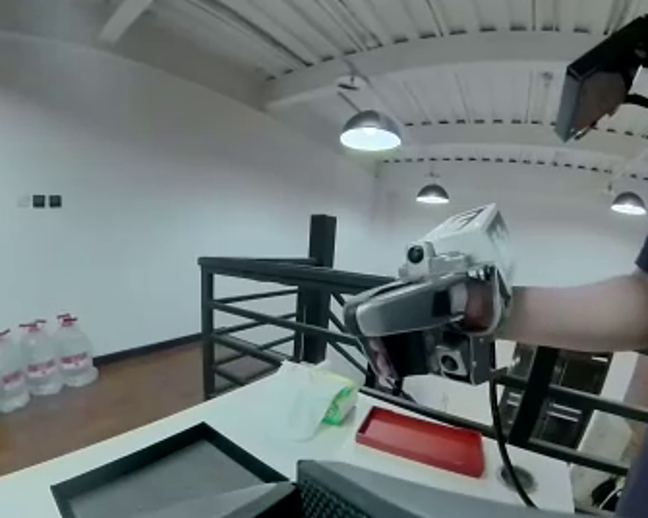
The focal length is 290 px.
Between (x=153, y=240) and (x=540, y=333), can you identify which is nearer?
(x=540, y=333)

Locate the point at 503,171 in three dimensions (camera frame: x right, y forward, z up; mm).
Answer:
(2976, 4651, 1552)

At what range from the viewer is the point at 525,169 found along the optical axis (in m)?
4.481

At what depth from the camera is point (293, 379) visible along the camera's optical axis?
48.3cm

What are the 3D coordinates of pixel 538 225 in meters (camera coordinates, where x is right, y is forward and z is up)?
(3.427, 4.333, 0.673)

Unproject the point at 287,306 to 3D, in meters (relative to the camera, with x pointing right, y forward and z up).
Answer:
(-0.435, 3.445, -0.560)

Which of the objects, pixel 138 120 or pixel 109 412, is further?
pixel 138 120

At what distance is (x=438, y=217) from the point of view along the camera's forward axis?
5.153 meters

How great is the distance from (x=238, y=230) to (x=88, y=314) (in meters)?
1.735

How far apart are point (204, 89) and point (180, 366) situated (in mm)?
2658

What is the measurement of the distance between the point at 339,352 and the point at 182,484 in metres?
2.751

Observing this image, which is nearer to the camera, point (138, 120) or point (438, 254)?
point (438, 254)

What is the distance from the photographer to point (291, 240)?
3834 millimetres

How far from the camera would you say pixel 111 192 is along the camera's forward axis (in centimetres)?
204.1

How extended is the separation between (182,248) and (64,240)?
3.454 ft

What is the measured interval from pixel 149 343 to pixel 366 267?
4139 mm

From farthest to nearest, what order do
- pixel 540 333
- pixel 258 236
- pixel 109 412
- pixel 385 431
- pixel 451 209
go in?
1. pixel 451 209
2. pixel 258 236
3. pixel 109 412
4. pixel 385 431
5. pixel 540 333

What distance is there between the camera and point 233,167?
118.82 inches

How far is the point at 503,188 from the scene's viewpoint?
15.243 ft

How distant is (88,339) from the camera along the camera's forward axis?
5.831 ft

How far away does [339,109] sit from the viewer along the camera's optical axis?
3803 mm

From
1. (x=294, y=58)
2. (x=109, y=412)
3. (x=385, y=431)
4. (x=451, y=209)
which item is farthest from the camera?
(x=451, y=209)

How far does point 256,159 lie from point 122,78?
1.583 m
